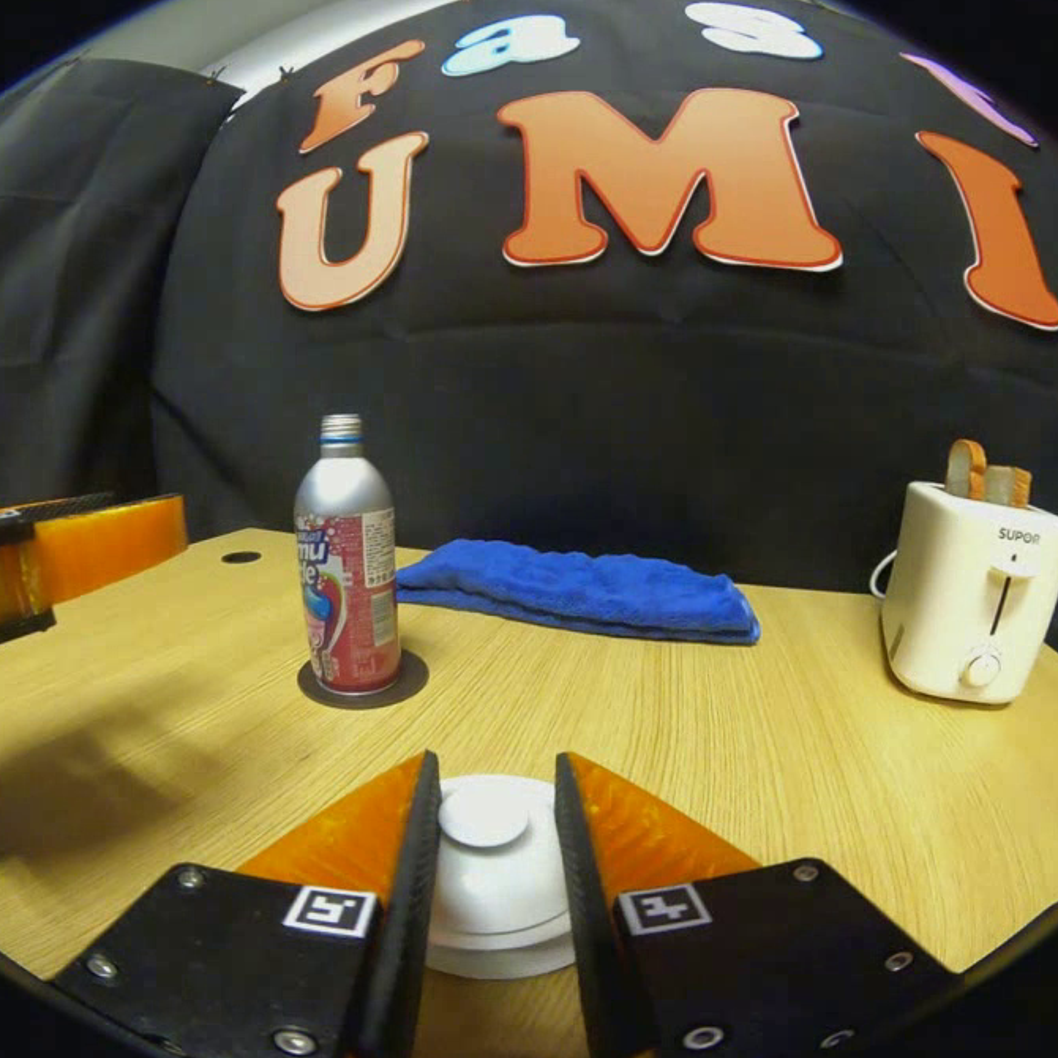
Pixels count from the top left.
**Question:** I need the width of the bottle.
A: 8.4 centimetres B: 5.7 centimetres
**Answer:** B

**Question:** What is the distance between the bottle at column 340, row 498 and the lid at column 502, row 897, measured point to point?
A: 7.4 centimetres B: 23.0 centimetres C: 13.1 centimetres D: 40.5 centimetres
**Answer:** B

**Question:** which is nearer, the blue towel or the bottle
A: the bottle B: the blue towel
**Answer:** A

